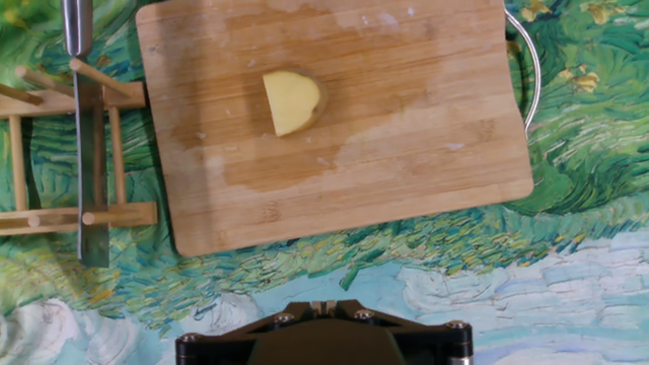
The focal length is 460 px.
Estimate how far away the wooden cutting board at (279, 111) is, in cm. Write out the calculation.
True span ≈ 33.1 cm
Endpoints: (156, 132), (509, 73)
Span in the image = sqrt((509 - 156)^2 + (132 - 73)^2) = 358 px
Depth = focal length * true span / span in the image = 460 * 33.1 / 358 = 42.5 cm
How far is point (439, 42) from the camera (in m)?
0.424
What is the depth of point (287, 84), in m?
0.401
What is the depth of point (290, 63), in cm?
42.5
